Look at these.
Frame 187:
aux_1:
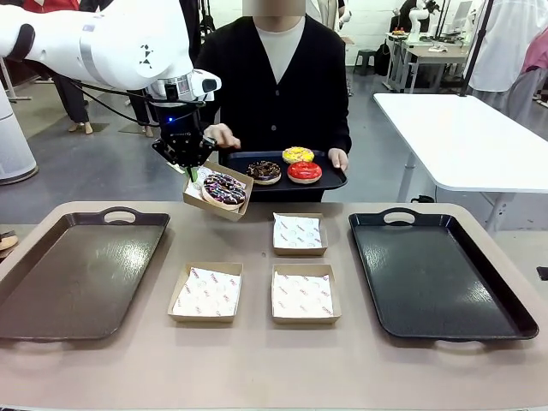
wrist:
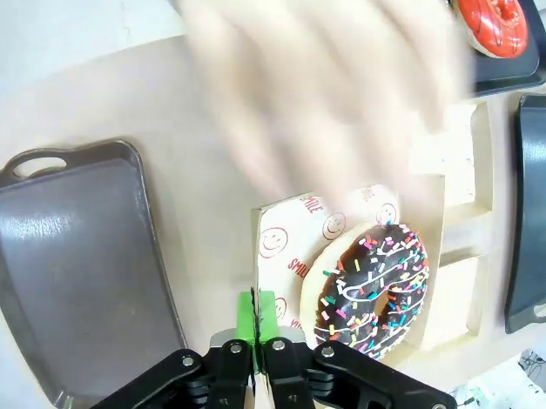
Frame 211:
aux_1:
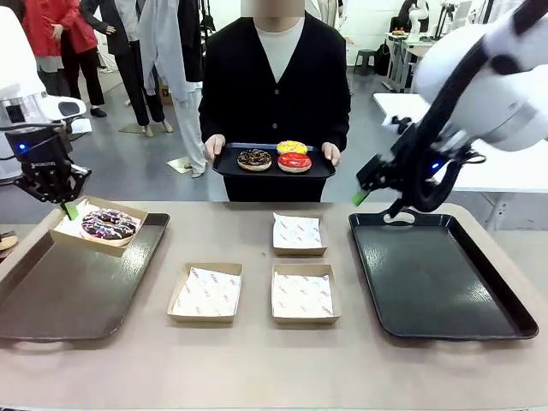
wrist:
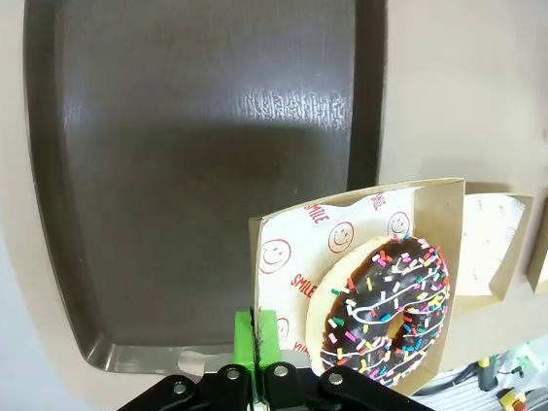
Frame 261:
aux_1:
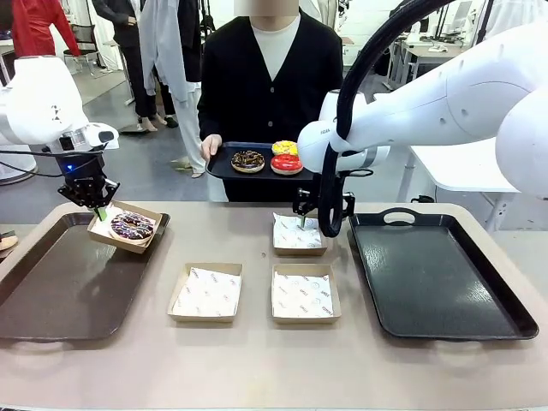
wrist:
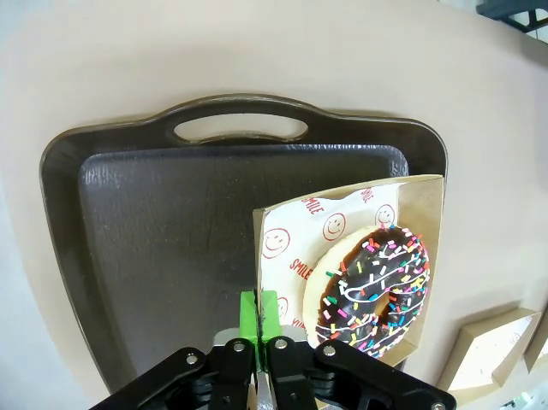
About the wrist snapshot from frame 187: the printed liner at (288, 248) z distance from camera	16.1 cm
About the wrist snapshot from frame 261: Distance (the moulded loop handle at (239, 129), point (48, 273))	21.0 cm
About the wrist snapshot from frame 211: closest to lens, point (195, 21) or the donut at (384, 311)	the donut at (384, 311)
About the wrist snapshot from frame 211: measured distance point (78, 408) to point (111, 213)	29.3 cm
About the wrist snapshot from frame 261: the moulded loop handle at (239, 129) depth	20.5 cm
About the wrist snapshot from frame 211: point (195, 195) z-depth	29.6 cm
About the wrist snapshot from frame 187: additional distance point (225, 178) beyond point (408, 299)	16.1 cm
